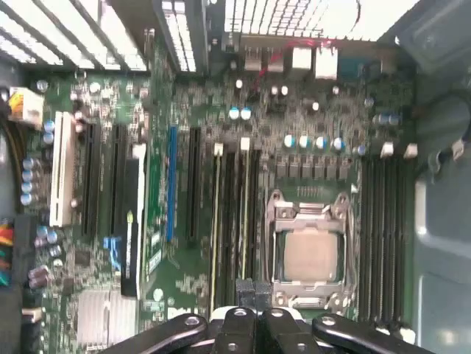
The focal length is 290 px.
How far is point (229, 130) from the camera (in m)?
0.241
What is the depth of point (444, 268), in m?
0.215
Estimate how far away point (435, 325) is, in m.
0.221
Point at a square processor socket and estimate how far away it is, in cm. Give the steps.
Position in the image: (311, 248)
Edge pixels: (284, 253), (338, 257)
Size in pixels = √((338 - 284)² + (257 - 253)²) = 54 px
True size ≈ 4.4 cm
Distance = focal length · true size / size in pixels = 290 · 4.4 / 54 = 23.6 cm
